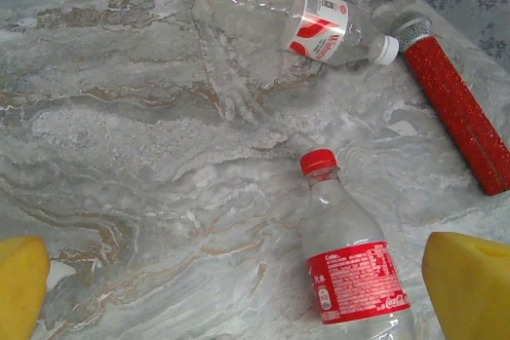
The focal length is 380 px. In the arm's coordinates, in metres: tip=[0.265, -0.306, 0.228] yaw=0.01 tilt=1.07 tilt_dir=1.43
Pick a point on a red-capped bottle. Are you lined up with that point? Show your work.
Red-capped bottle: at (355, 259)
Going straight down, the gripper lands at: (151, 331)
Offset right in the image ≈ 0.130 m
Offset up in the image ≈ 0.043 m
Image right, in the arm's axes = (cos(yaw), sin(yaw)) = (cos(0.01), sin(0.01)) = (1.000, 0.010)
Image up, in the arm's axes = (-sin(yaw), cos(yaw)) = (-0.010, 1.000)
Move = offset right × image right + offset up × image up = 0.130 × (1.000, 0.010) + 0.043 × (-0.010, 1.000) = (0.130, 0.044) m
Goal = tip + move = (0.265, -0.306) + (0.130, 0.044) = (0.395, -0.262) m
Length of the move = √(0.130² + 0.044²) = 0.137 m
Lined up (within 0.02 m)? 0.137 ≥ 0.02, so no
